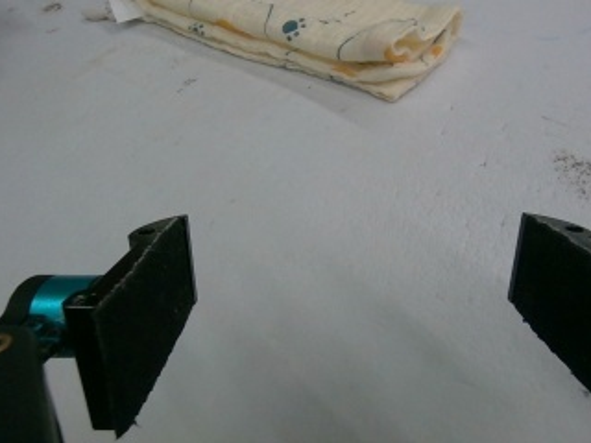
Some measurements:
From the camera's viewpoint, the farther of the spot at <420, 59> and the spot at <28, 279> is the spot at <420, 59>.
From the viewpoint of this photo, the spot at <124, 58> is 0.301 metres away.
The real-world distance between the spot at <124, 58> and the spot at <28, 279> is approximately 0.271 metres.
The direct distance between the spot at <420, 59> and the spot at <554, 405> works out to 0.174 metres.
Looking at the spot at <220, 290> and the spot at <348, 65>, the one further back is the spot at <348, 65>.
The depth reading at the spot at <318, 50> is 0.223 metres.
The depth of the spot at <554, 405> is 0.115 metres.
